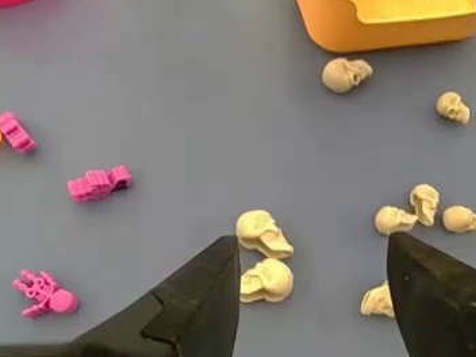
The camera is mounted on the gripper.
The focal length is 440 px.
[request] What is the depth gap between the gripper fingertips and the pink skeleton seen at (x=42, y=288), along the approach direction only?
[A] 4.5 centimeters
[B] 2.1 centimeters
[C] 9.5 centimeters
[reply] [C] 9.5 centimeters
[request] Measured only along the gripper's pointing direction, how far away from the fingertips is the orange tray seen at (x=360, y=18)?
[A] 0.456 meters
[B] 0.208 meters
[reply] [B] 0.208 meters
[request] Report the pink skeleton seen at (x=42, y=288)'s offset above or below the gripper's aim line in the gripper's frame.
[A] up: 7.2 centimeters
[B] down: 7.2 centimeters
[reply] [B] down: 7.2 centimeters
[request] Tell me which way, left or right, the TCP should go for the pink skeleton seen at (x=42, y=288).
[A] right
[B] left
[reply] [B] left
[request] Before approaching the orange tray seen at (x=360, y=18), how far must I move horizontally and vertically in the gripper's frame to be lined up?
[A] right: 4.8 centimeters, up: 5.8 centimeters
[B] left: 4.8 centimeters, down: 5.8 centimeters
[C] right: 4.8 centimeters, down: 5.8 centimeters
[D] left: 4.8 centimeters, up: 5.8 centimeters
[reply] [A] right: 4.8 centimeters, up: 5.8 centimeters
